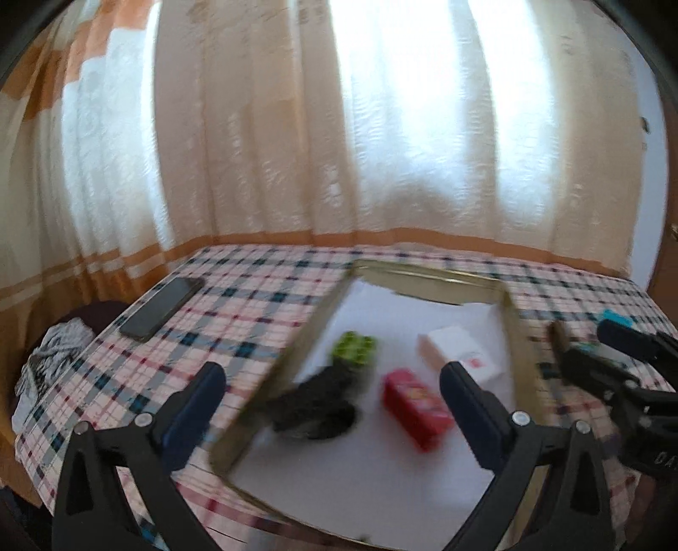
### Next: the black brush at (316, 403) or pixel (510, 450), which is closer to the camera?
pixel (510, 450)

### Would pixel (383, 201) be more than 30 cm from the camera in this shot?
yes

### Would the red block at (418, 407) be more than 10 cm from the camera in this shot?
yes

